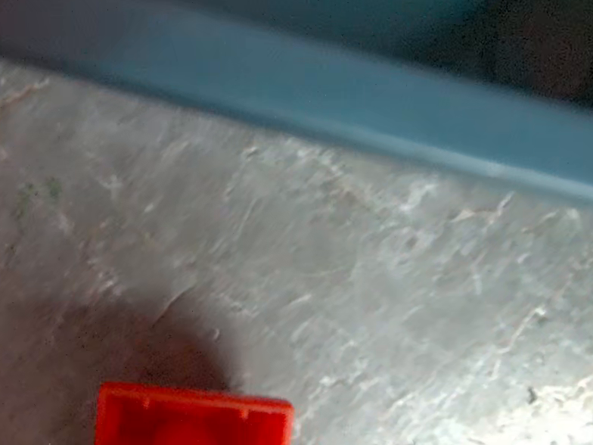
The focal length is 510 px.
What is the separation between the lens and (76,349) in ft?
0.318

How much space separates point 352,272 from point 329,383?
0.022 m

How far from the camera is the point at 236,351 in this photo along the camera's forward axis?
104mm

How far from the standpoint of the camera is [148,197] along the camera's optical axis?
0.100 meters

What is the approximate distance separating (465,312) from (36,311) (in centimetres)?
8.8

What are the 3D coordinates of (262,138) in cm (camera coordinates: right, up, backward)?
(-0.8, 1.5, -10.4)

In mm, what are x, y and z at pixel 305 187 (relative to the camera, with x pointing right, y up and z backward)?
(1, 6, -107)

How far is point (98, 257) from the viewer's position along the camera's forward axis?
0.098 m

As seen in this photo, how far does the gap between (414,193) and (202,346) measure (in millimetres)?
51

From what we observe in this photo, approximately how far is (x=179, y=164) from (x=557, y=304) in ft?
0.265

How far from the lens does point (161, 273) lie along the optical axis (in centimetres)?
10.1

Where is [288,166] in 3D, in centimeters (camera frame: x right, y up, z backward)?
(-0.3, 1.0, -10.6)

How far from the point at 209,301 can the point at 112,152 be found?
34mm

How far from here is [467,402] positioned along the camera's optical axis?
0.115m

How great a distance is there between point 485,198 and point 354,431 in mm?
51

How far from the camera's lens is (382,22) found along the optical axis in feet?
0.346

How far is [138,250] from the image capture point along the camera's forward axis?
0.099 metres

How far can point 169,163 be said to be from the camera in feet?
0.329
